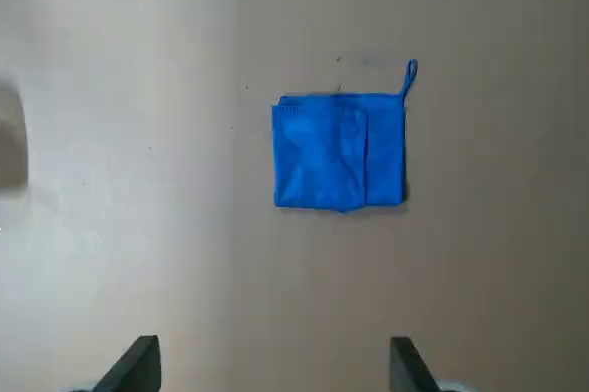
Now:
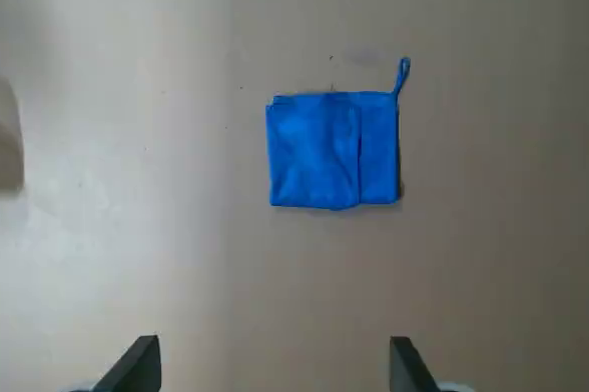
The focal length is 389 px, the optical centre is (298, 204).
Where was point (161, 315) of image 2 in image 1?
[164, 315]
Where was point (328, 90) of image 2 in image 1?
[334, 91]
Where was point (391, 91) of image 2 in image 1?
[398, 93]
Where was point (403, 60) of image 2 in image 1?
[410, 62]
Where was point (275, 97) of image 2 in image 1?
[282, 97]
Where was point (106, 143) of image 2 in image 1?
[111, 142]
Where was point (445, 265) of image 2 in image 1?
[449, 268]
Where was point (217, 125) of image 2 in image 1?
[223, 125]
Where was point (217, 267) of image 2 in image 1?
[221, 268]
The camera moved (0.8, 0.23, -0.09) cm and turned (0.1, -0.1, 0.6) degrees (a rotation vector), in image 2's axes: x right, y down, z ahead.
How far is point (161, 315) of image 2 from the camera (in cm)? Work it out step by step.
Match in image 1: (164, 315)
Lens distortion: small
Corrected for the turn = (164, 315) rotated by (-0.1, 0.1, -0.6) degrees = (166, 317)
Parallax in x = 166 - 161 = 5 px, too small to triangulate
Estimated depth ≈ 57.4 cm
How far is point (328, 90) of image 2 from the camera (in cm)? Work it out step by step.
Match in image 1: (334, 91)
Lens distortion: small
Corrected for the turn = (334, 91) rotated by (-0.1, 0.1, -0.6) degrees = (333, 91)
Parallax in x = 333 - 328 = 5 px, too small to triangulate
Estimated depth ≈ 50.0 cm
